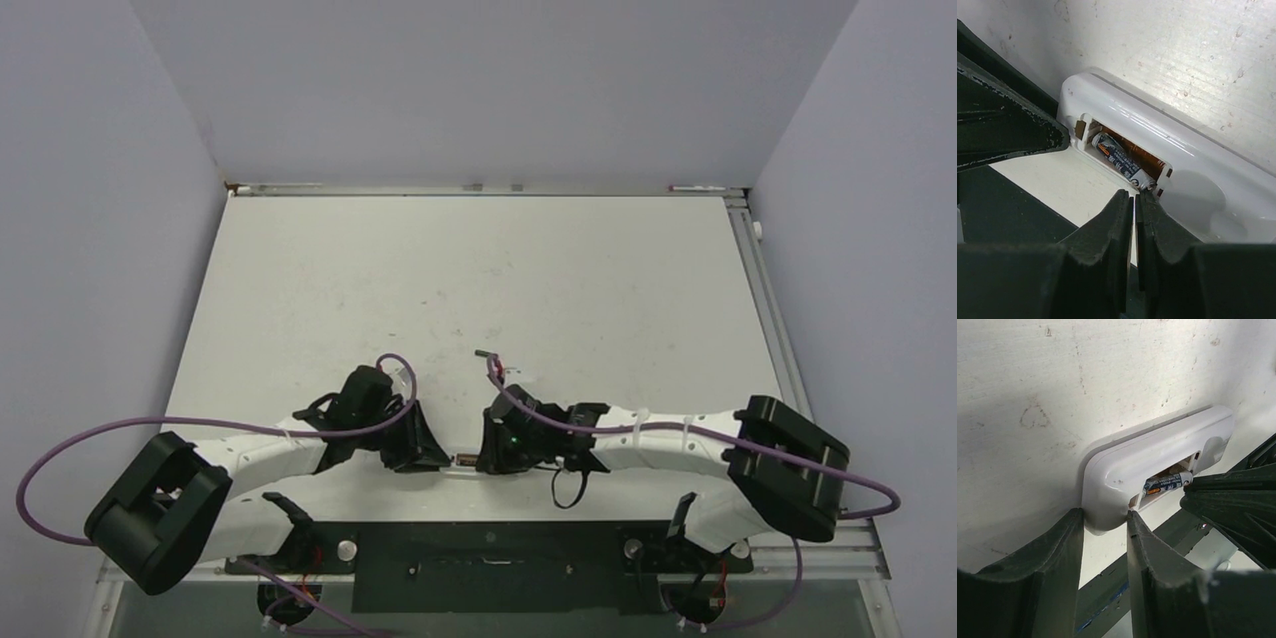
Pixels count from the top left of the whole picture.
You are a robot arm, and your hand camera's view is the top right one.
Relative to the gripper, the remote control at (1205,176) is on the right.
